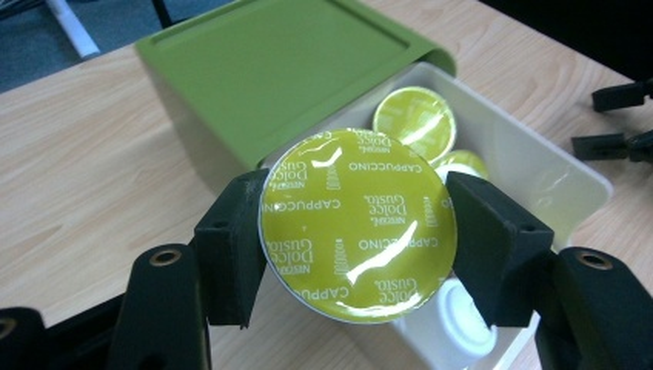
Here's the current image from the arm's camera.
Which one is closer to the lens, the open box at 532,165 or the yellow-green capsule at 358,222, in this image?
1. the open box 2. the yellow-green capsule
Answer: 2.
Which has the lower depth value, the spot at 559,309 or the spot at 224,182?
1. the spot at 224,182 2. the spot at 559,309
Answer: 2.
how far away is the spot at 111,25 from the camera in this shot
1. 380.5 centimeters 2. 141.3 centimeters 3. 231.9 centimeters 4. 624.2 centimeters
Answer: 2.
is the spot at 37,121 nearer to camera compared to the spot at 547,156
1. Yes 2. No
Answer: 2.
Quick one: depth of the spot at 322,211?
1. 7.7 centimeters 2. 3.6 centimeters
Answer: 1.
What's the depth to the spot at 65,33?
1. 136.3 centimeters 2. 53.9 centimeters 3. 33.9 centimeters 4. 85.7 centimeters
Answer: 1.
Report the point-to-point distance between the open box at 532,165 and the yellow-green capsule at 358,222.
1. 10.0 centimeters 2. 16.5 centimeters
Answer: 2.
